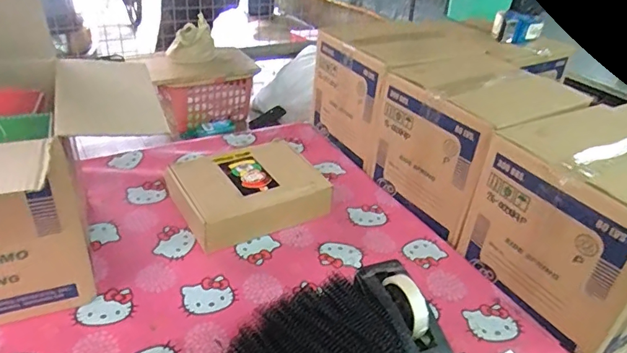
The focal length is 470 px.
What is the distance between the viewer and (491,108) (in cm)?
82.5

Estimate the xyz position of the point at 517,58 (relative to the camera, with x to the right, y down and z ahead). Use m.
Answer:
(0.478, -0.277, 1.107)

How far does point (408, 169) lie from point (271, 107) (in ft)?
3.837

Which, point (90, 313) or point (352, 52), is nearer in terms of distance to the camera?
point (90, 313)

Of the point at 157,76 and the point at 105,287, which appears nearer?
the point at 105,287

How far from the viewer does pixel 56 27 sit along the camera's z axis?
1749 mm

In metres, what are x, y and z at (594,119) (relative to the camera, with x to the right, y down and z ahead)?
(0.498, -0.101, 0.835)

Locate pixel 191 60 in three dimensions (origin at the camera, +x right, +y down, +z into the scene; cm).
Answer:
(-48.1, -45.7, 185.4)

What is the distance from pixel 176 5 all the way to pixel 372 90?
123.8 cm

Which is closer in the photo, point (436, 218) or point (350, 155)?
point (436, 218)

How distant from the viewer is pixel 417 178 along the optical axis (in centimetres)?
96.7

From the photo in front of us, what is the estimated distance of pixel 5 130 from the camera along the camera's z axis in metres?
0.597

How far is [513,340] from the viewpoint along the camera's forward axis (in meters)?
0.732

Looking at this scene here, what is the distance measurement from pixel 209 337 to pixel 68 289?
0.220m

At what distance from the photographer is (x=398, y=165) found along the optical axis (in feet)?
3.284

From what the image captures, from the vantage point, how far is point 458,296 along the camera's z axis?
2.613 feet

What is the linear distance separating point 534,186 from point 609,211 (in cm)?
10.7

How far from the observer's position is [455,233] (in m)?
0.902

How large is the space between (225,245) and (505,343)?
1.608 feet

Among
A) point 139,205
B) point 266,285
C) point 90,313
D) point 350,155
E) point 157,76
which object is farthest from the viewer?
point 157,76

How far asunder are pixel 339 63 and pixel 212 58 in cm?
89.8

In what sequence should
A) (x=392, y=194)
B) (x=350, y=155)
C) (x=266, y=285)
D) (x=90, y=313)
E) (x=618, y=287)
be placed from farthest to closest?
(x=350, y=155), (x=392, y=194), (x=266, y=285), (x=90, y=313), (x=618, y=287)

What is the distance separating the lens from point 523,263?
2.517ft
